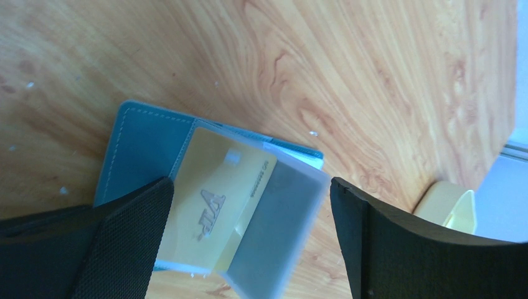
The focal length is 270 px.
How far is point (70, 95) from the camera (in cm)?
12.1
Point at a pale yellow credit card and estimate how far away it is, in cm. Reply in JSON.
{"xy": [226, 168], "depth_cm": 16.6}
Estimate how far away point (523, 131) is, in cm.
57.9
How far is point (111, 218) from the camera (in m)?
0.089
